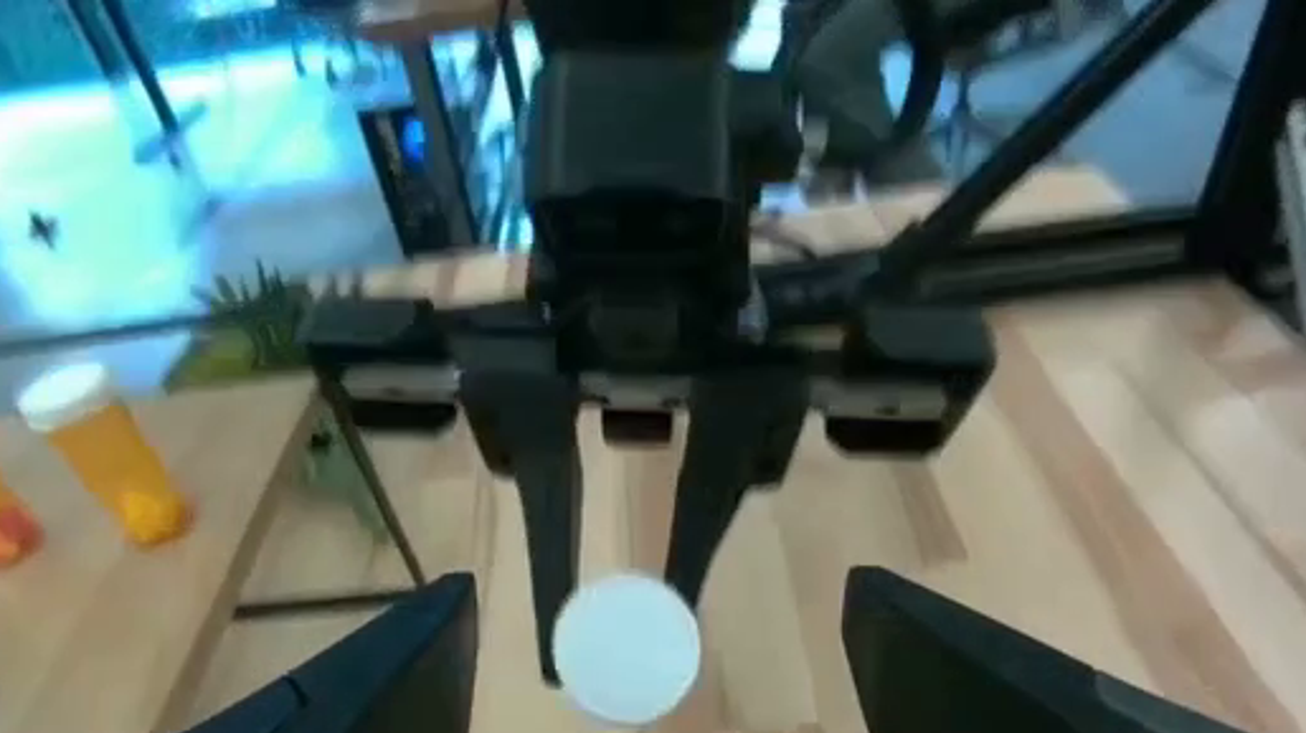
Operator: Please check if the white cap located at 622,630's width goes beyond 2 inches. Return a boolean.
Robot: false
